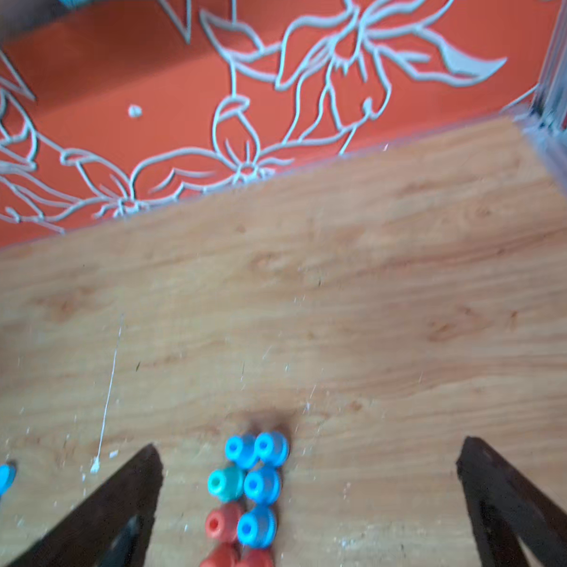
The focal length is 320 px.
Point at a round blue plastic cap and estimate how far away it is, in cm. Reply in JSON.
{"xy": [271, 445], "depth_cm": 26.7}
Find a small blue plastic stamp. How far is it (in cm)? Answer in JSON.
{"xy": [256, 530], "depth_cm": 23.8}
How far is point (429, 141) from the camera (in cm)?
46.3
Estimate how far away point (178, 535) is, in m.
0.28
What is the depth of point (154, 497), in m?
0.09
